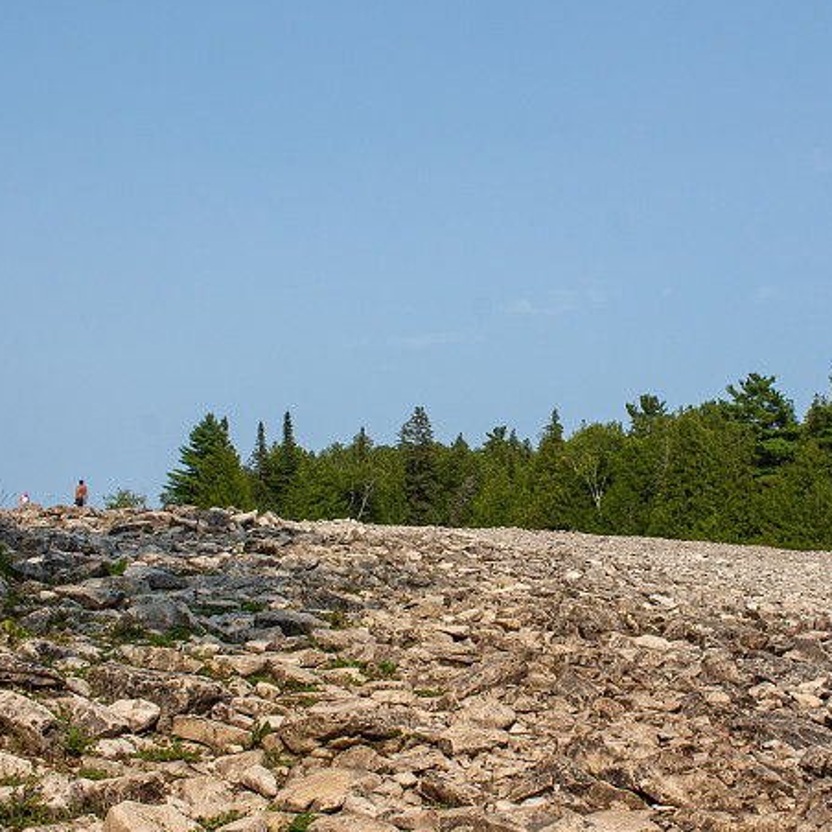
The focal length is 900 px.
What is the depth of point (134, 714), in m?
6.297
